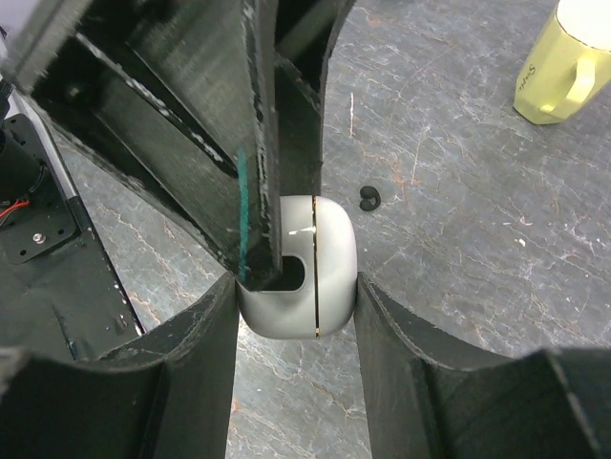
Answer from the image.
the table at (458, 115) camera depth: 43.6 centimetres.
extra camera distance the black bud at (368, 200) compared to the case at (325, 277): 25.6 centimetres.
lens-to-point at (363, 91) distance: 45.7 centimetres.
depth difference (the point at (266, 428) farther than the point at (226, 77)): 21.4 centimetres.
